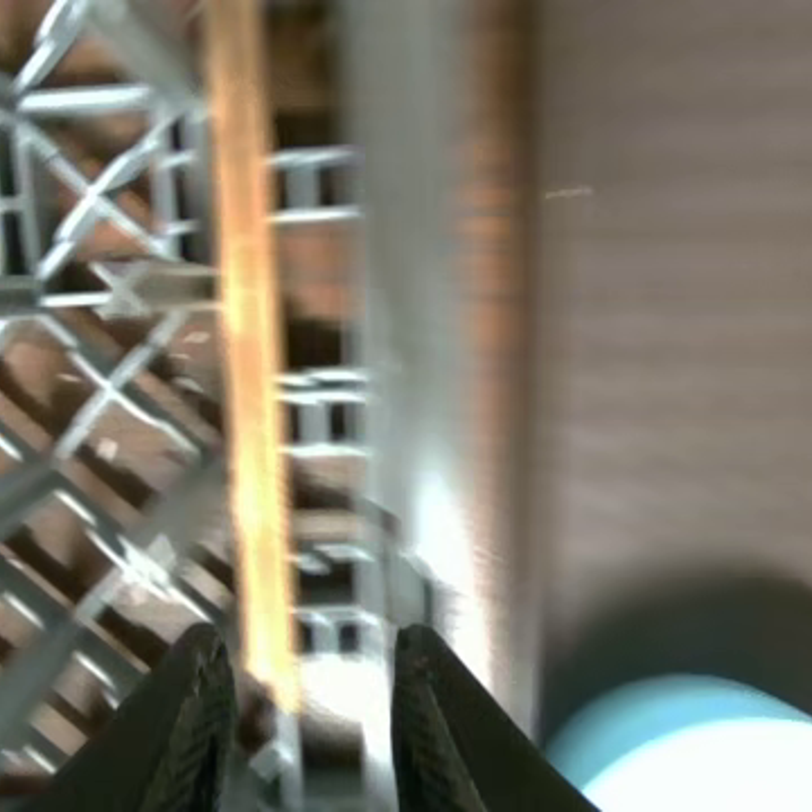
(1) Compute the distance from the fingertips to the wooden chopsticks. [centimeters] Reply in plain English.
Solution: Estimated at 11 cm.
